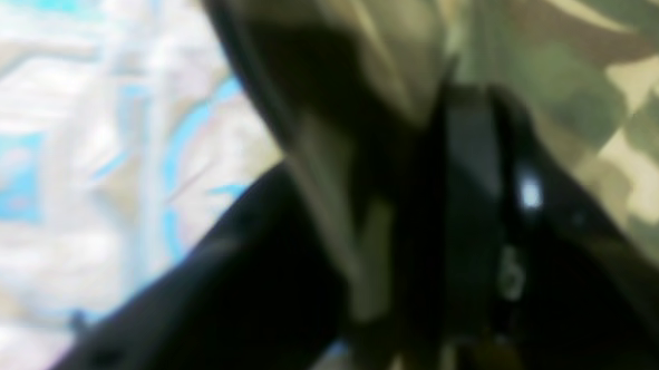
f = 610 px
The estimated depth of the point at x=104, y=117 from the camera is 17.7 centimetres.
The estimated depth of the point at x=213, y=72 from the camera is 17.3 centimetres.
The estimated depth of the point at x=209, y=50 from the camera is 17.3 centimetres.
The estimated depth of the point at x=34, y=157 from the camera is 18.1 centimetres.
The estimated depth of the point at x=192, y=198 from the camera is 17.9 centimetres.
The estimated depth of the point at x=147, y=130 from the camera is 17.7 centimetres.
